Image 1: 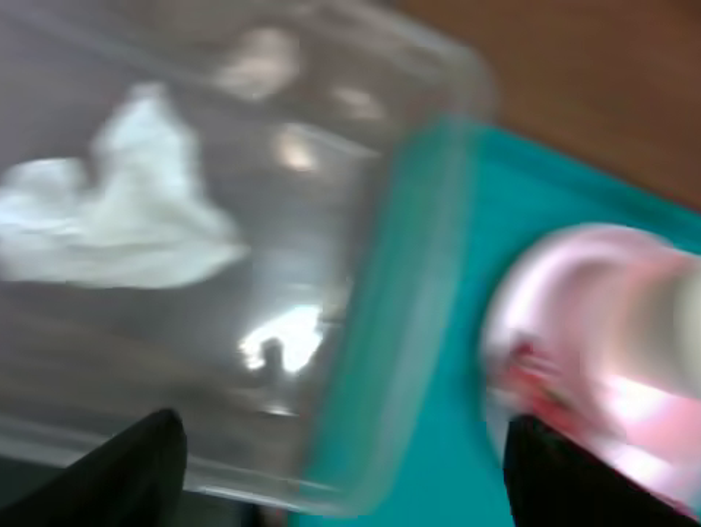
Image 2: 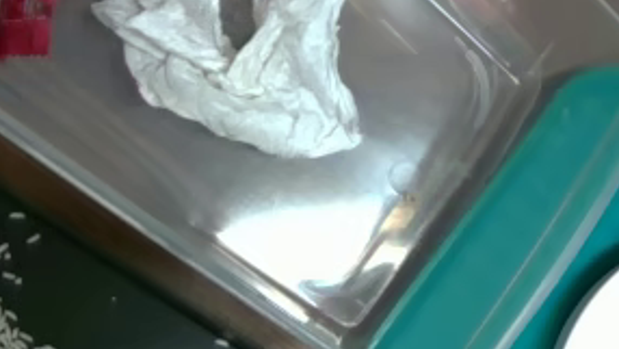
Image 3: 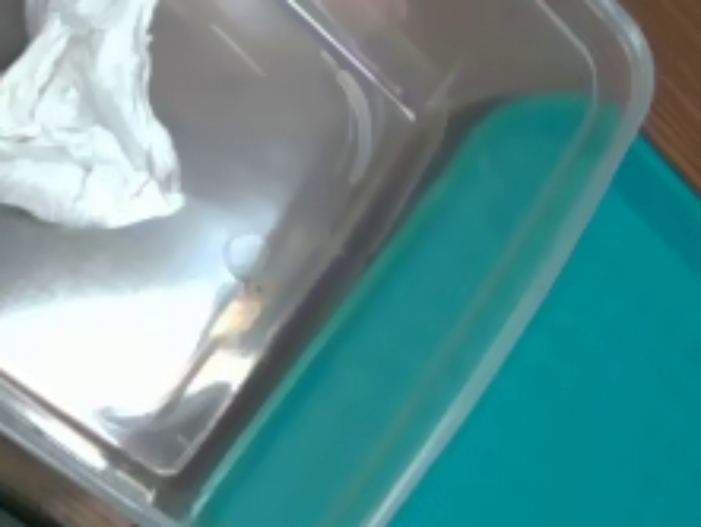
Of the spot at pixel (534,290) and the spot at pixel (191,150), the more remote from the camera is the spot at pixel (191,150).
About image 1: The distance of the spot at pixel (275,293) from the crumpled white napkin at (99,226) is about 93 millimeters.
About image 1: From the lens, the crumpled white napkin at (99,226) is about 207 millimeters away.
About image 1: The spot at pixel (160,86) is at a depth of 256 millimeters.
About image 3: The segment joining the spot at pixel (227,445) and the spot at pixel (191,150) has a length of 100 millimeters.
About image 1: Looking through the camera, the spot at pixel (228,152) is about 262 millimeters away.
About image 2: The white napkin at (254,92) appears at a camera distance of 301 millimeters.
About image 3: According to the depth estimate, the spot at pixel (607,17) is 295 millimeters from the camera.
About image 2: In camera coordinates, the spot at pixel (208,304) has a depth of 329 millimeters.
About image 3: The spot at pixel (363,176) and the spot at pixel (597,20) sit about 104 millimeters from each other.
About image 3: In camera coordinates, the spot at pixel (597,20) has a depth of 295 millimeters.
